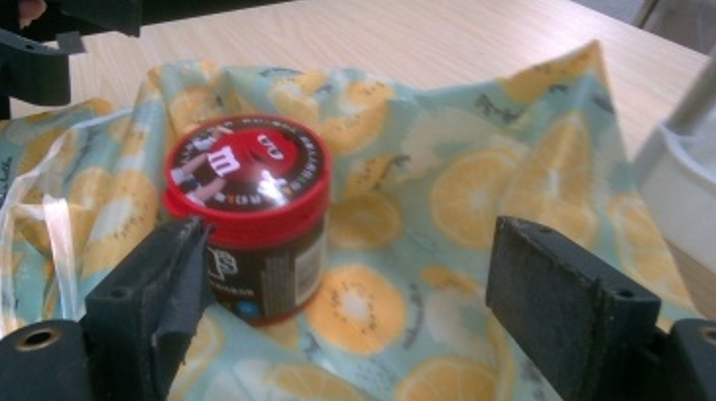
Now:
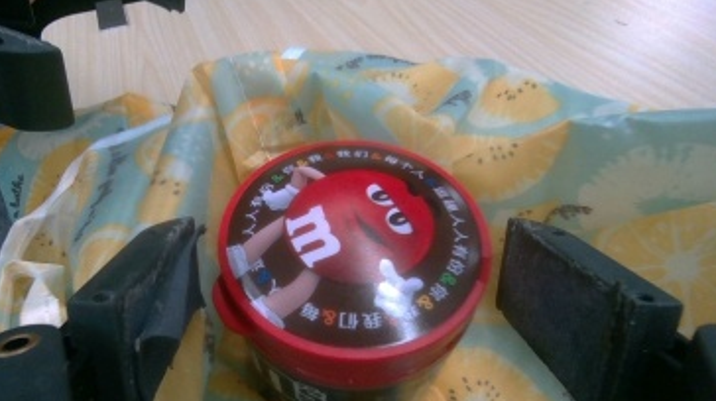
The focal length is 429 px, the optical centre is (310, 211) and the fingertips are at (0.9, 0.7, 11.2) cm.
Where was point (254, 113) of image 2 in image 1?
[189, 98]
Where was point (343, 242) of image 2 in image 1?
[241, 163]
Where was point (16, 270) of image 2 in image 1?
[17, 212]
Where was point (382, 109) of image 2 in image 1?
[271, 93]
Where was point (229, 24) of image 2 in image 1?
[173, 51]
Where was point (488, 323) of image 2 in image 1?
[361, 248]
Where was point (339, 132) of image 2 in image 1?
[245, 110]
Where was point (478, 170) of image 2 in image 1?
[339, 134]
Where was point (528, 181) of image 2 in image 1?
[368, 139]
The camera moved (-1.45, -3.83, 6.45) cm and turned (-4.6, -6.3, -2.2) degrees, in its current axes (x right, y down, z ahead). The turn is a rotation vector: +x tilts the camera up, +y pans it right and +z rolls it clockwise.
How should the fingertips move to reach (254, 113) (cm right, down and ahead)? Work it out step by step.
In image 1: (189, 98)
Lens distortion: small
Without the rotation = (189, 98) rotated by (4.6, 6.3, 2.2) degrees = (241, 60)
Parallax in y = 60 - 113 = -53 px
Pixels from centre = 60 - 211 = -151 px
Depth = (focal length * move down - pixels from centre * move ahead) / parallax = (429 * (-3.83) - (-151) * 6.45) / (-53) = (-1643.07 - (-973.95)) / (-53) = -669.12 / (-53) = 12.6 cm
Right of the camera = (x - centre x) * depth / focal length = (254 - 310) * 12.6 / 429 = -1.6 cm
Down from the camera = (y - centre y) * depth / focal length = (113 - 211) * 12.6 / 429 = -2.9 cm
From the fingertips = (right, down, depth) - fingertips = (-1.6, -2.9, 12.6) - (0.9, 0.7, 11.2) = (-2.5, -3.6, 1.4) cm
If I closed now, would that point be between the fingertips? no
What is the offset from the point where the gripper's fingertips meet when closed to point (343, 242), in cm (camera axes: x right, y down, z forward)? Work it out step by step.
In image 1: (241, 163)
Lens distortion: small
Without the rotation = (241, 163) rotated by (4.6, 6.3, 2.2) degrees = (291, 127)
Parallax in y = 127 - 242 = -115 px
Pixels from centre = 127 - 211 = -84 px
Depth = (focal length * move down - pixels from centre * move ahead) / parallax = (429 * (-3.83) - (-84) * 6.45) / (-115) = (-1643.07 - (-541.8)) / (-115) = -1101.27 / (-115) = 9.6 cm
Right of the camera = (x - centre x) * depth / focal length = (343 - 310) * 9.6 / 429 = 0.7 cm
Down from the camera = (y - centre y) * depth / focal length = (242 - 211) * 9.6 / 429 = 0.7 cm
From the fingertips = (right, down, depth) - fingertips = (0.7, 0.7, 9.6) - (0.9, 0.7, 11.2) = (-0.2, 0.0, -1.6) cm
If I closed now, would that point be between the fingertips? yes
